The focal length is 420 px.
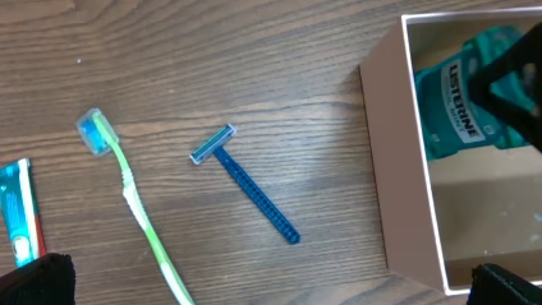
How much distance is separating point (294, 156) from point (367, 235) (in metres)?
0.092

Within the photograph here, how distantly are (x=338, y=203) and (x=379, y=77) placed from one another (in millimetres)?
113

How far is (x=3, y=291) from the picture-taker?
0.241 feet

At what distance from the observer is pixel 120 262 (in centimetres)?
34.3

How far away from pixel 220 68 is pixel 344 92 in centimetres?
11.5

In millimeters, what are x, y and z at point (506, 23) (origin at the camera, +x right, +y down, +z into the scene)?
(173, -95, 299)

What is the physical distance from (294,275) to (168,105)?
0.181m

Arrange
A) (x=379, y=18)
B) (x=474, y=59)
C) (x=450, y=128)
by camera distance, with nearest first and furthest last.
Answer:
(x=474, y=59)
(x=450, y=128)
(x=379, y=18)

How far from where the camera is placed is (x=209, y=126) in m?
0.363

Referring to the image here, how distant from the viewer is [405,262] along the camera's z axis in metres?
0.314

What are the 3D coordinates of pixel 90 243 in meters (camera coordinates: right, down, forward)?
(-0.148, 0.074, 0.343)

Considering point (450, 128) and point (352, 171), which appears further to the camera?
point (352, 171)

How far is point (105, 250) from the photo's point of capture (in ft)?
1.126

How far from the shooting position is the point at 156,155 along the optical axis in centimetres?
35.6

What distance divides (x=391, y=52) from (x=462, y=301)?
0.732ft

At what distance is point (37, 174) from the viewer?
34.7 centimetres

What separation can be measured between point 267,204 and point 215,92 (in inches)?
4.29

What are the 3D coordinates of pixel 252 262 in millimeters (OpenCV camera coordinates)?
(-16, 91, 352)

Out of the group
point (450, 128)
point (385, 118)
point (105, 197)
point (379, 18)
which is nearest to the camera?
point (450, 128)

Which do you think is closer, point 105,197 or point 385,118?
point 385,118

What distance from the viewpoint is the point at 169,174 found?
355 millimetres

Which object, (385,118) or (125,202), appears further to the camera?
(125,202)

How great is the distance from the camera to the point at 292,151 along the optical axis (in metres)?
0.366
